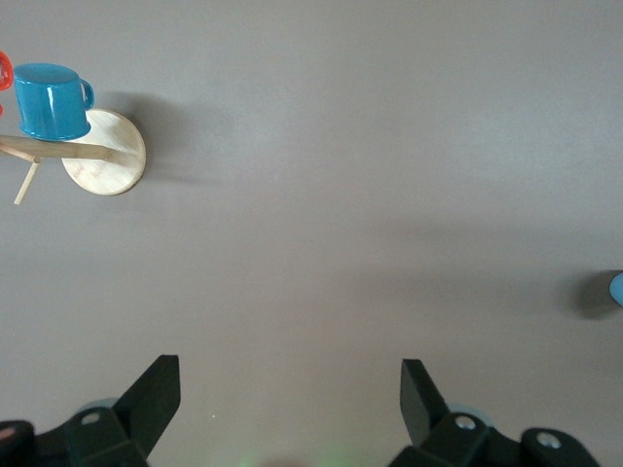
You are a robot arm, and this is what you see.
1. fingers -> the blue cup at (54, 99): lateral, vertical, depth, in inches? A rough figure will do.
left by 11, up by 8, forward by 11
